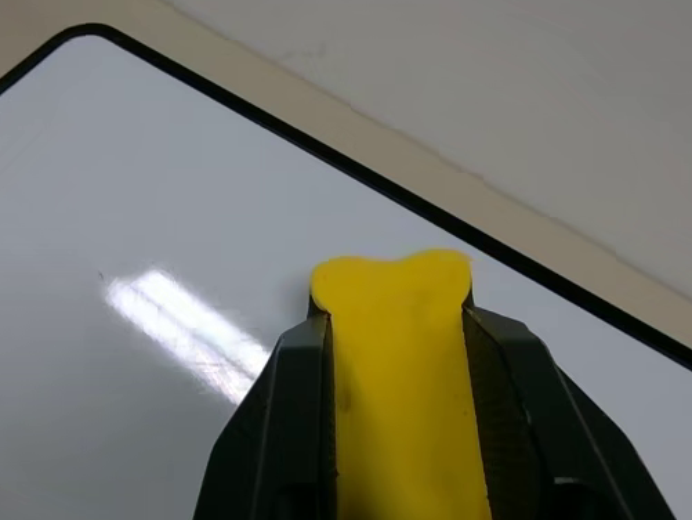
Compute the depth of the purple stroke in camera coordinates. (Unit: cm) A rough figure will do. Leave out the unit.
No purple stroke in view.
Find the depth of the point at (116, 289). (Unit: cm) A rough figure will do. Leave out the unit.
13
